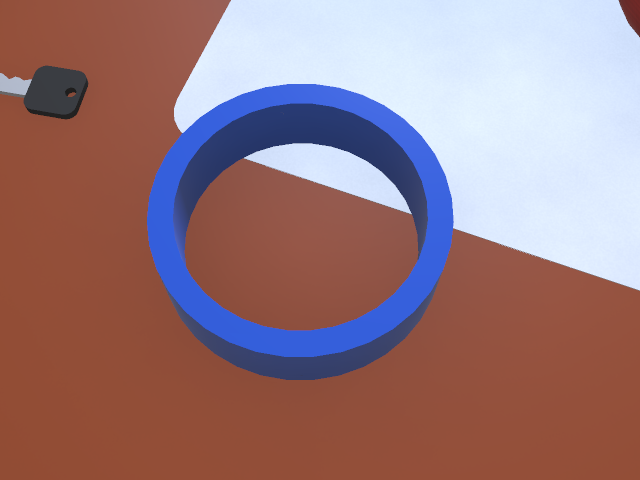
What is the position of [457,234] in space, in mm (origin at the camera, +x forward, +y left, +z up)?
(264, -45, 2)

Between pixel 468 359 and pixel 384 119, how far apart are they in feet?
0.259

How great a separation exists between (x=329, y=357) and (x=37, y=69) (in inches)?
6.03

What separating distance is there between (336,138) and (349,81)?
29mm

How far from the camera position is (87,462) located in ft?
0.760

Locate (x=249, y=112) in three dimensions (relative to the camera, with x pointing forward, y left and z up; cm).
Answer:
(25.4, 2.2, 4.0)

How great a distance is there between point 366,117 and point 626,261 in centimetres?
9.6

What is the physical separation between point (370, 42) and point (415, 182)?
0.072 meters

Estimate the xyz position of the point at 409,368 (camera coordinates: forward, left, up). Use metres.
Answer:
(0.244, -0.027, -0.039)

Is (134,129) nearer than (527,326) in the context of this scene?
No

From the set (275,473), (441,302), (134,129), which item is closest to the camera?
(275,473)

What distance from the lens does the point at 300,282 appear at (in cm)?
25.6

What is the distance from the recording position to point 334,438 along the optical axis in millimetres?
235

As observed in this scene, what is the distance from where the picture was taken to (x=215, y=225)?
0.264 meters

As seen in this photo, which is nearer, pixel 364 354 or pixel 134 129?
pixel 364 354

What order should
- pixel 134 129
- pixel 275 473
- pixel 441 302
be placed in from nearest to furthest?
pixel 275 473, pixel 441 302, pixel 134 129

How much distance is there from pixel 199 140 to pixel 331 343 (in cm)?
7.7

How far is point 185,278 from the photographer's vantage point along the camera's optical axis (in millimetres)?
230

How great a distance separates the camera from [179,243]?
247 mm

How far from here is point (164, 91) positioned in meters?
0.287

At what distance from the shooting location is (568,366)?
9.64 inches

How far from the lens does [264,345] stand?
0.222 m

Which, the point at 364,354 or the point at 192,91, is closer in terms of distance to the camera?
the point at 364,354
